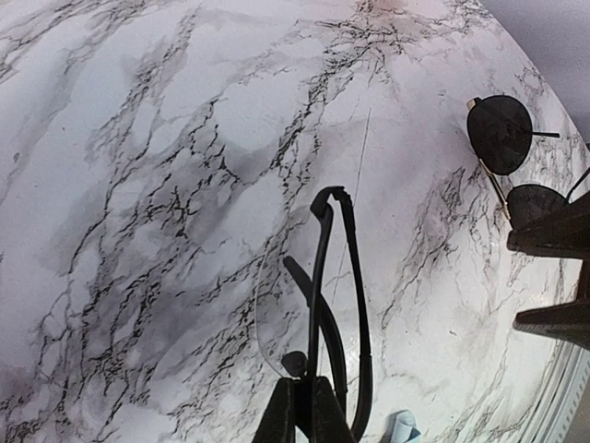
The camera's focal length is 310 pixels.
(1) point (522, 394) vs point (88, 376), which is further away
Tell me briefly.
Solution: Point (522, 394), it's more distant.
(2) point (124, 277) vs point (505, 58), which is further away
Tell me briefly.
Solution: Point (505, 58), it's more distant.
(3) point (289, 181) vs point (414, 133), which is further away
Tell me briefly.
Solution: Point (414, 133), it's more distant.
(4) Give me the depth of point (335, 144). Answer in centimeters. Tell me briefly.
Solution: Roughly 18.1 cm from the viewpoint.
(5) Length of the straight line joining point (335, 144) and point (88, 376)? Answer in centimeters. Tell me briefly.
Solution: Just about 18.7 cm.
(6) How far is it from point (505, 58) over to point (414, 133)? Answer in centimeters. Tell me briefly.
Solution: Best guess: 23.3 cm.
